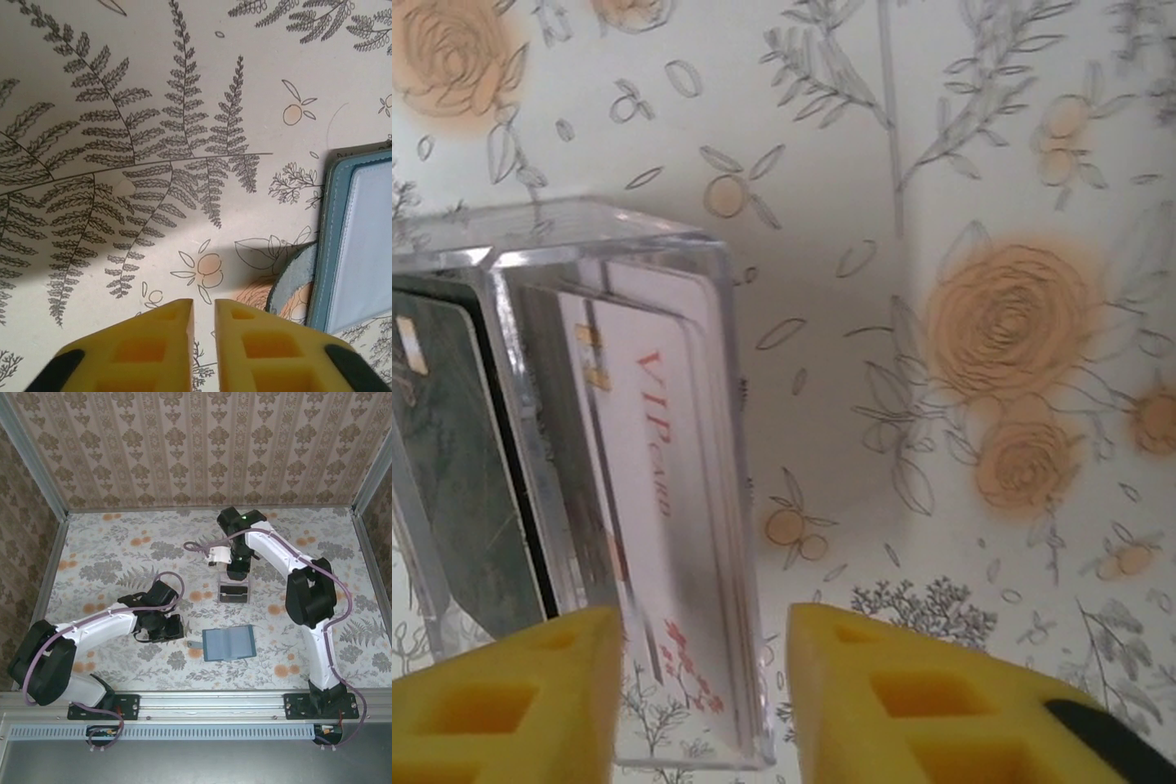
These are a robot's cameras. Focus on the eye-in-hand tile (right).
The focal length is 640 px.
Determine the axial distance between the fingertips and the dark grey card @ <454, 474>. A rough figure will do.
Roughly 3 cm
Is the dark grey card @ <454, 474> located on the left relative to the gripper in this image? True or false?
True
